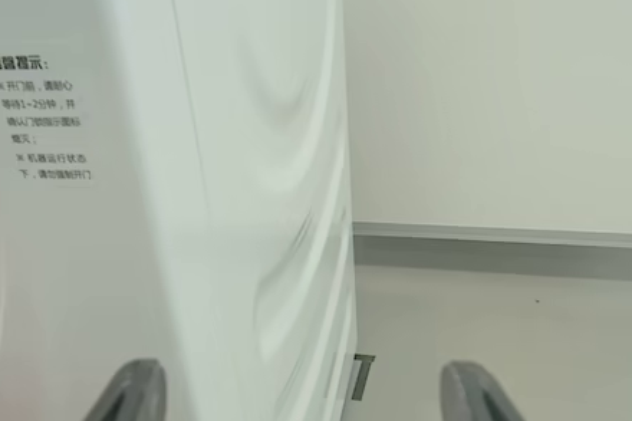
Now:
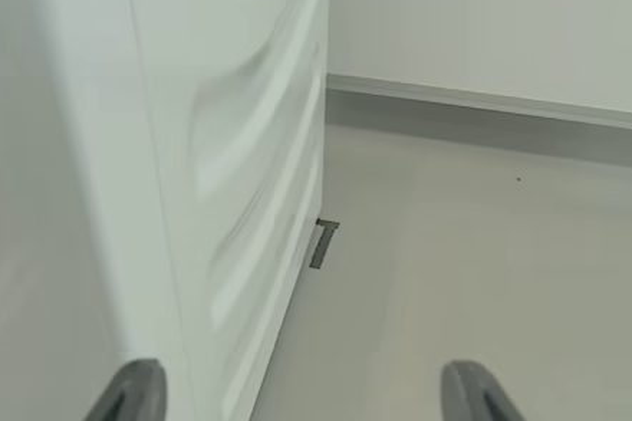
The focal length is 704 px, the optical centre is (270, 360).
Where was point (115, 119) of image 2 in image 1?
[206, 323]
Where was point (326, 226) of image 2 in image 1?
[363, 360]
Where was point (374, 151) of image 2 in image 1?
[401, 286]
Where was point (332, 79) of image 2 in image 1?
[358, 227]
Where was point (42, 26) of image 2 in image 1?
[159, 271]
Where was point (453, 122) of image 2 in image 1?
[469, 255]
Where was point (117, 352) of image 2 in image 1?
out of view
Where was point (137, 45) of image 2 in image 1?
[218, 263]
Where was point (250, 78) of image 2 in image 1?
[294, 256]
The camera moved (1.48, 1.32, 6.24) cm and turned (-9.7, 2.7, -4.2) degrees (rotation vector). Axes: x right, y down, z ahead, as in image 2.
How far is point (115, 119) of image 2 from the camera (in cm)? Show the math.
Same point in image 1: (206, 323)
Lens distortion: small
With the camera's turn undone = (206, 323) rotated by (9.7, -2.7, 4.2) degrees = (178, 195)
Parallax in y = 195 - 119 = 76 px
Pixels from centre = 195 - 360 = -165 px
Depth = (focal length * move down - pixels from centre * move ahead) / parallax = (704 * 1.32 - (-165) * 6.24) / 76 = (929.28 - (-1029.6)) / 76 = 1958.88 / 76 = 25.8 cm
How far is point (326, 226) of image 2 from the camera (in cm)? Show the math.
Same point in image 1: (363, 360)
Lens distortion: small
With the camera's turn undone = (363, 360) rotated by (9.7, -2.7, 4.2) degrees = (335, 246)
Parallax in y = 246 - 226 = 20 px
Pixels from centre = 246 - 360 = -114 px
Depth = (focal length * move down - pixels from centre * move ahead) / parallax = (704 * 1.32 - (-114) * 6.24) / 20 = (929.28 - (-711.36)) / 20 = 1640.64 / 20 = 82.0 cm
